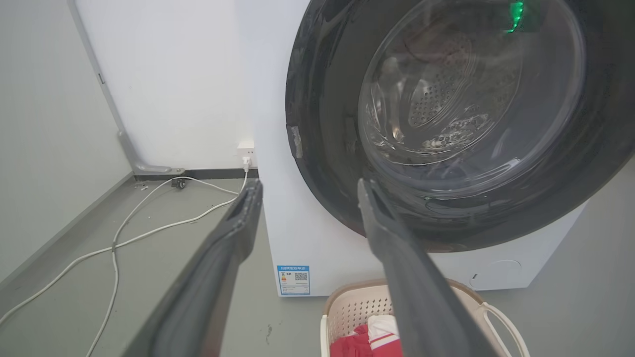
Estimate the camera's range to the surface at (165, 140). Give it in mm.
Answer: 1008 mm
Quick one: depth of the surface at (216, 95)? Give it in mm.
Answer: 910 mm
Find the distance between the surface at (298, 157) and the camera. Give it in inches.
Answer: 13.4 in
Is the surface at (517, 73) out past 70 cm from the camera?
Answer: no
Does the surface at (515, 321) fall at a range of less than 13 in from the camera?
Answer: no
